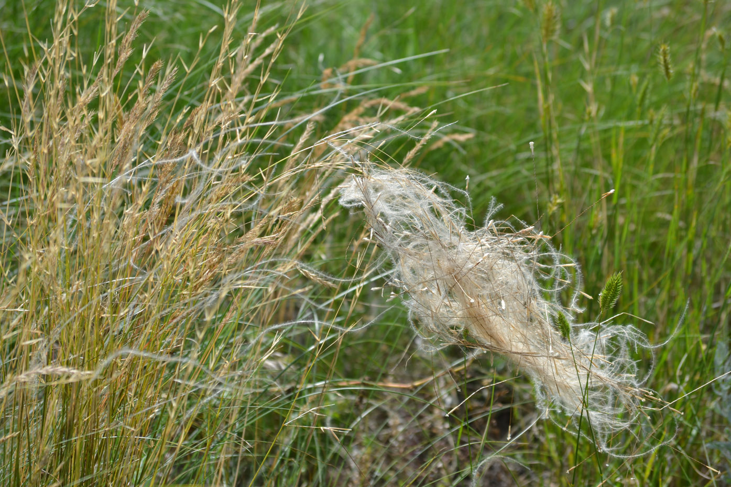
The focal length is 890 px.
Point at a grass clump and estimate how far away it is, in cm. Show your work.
Pixel: (502, 298)
Opposite edges: (353, 177), (645, 414)
Size in pixels = sqrt((645 - 353)**2 + (414 - 177)**2) = 376 px
Actual size ~ 27.0 cm
Distance = focal length * actual size / size in pixels = 890 * 27.0 / 376 = 63.9 cm
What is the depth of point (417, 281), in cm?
64.0
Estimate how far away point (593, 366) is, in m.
0.65
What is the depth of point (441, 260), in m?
0.63
